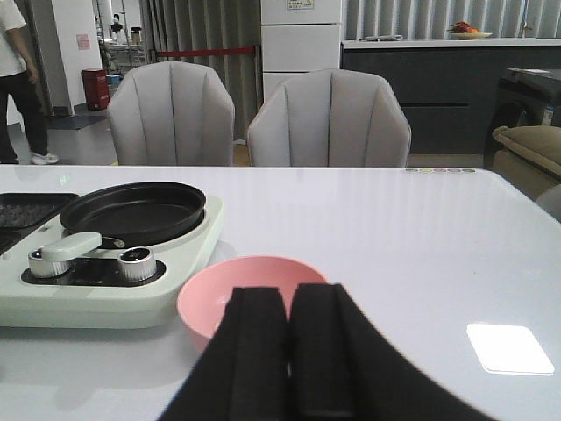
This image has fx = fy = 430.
Question: Which of the point at 495,180 or the point at 509,285 is the shorter distance from the camera?
Answer: The point at 509,285

Question: Which of the point at 308,276 or the point at 263,153 is the shorter distance from the camera?
Answer: The point at 308,276

Question: Which of the point at 273,331 or the point at 276,102 is the shorter distance from the camera?
Answer: The point at 273,331

Question: Please tell me the depth of the point at 203,100 as seen from the camera.
Answer: 1.749 meters

Question: Next, the distance between the point at 263,153 and the point at 308,276.
Answer: 0.910 meters

Question: How distant is the point at 276,102 from the point at 509,285?
Answer: 0.955 meters

